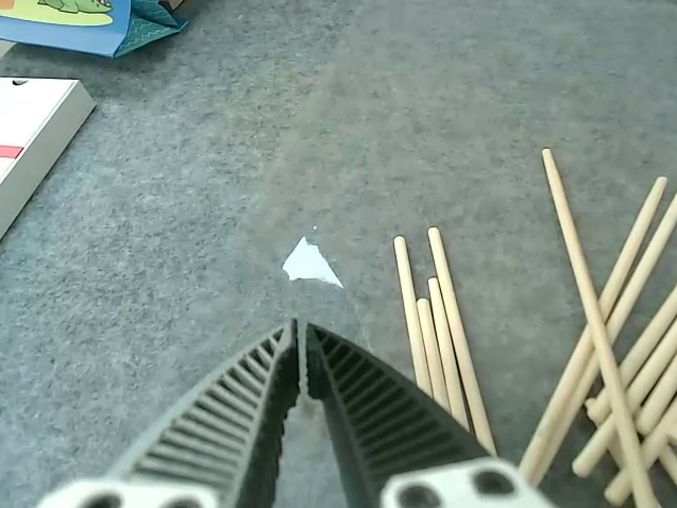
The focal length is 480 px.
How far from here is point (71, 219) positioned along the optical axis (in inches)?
11.62

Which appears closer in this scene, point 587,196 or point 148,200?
point 587,196

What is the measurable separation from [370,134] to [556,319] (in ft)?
0.49

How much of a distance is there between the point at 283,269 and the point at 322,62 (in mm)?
170

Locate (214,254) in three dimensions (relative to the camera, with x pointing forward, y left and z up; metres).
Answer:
(0.262, 0.068, 0.000)

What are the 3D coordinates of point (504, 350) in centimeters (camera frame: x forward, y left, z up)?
(20.6, -7.1, -4.1)

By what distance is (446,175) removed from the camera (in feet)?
0.86

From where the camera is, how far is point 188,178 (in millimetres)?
297

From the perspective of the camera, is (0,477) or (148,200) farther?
(148,200)

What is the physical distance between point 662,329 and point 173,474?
0.641 feet

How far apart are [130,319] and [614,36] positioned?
0.33 m

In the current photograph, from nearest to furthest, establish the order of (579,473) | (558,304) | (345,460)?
1. (345,460)
2. (579,473)
3. (558,304)

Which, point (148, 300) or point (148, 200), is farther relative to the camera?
point (148, 200)

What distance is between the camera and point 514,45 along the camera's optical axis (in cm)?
31.2

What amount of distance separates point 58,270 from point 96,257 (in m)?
0.02

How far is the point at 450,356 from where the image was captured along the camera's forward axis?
205mm

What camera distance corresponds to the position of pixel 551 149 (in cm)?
26.1

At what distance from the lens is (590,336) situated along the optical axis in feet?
0.65

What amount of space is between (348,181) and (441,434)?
0.657 ft

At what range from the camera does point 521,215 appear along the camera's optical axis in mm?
242

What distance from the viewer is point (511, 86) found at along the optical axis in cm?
29.2

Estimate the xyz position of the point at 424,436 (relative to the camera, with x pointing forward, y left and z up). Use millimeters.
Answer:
(89, -16, -34)

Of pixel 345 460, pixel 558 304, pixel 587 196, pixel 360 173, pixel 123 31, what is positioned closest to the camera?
pixel 345 460
